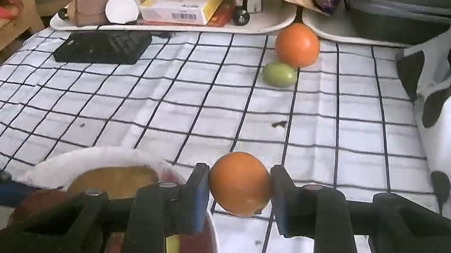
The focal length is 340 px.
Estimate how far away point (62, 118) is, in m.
0.349
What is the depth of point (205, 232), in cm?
20.9
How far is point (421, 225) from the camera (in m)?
0.073
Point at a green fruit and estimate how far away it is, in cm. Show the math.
Position in the image: (280, 75)
Edge pixels: (262, 75), (296, 75)
Span in the image = 296 − 262 = 34 px
Real span ≈ 3.6 cm
Depth = focal length × real span / span in the image = 340 × 3.6 / 34 = 36.0 cm
